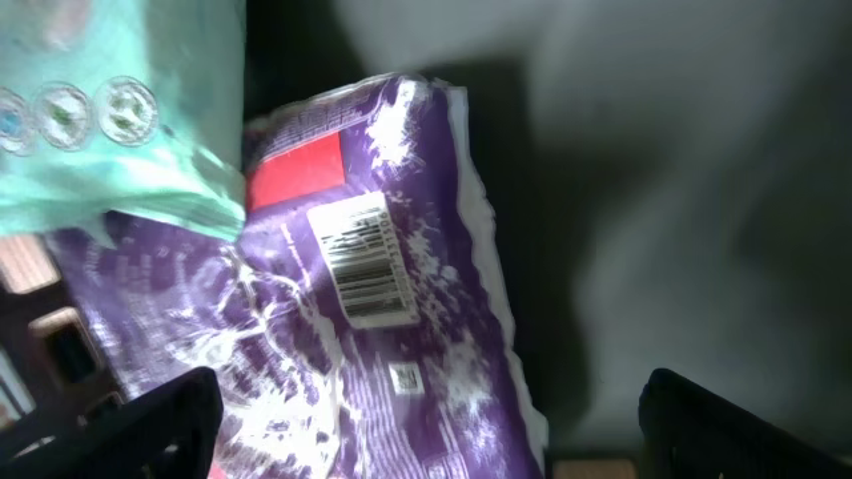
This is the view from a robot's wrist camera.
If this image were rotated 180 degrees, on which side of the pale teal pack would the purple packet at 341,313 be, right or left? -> left
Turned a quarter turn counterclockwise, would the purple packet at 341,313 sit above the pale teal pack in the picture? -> yes
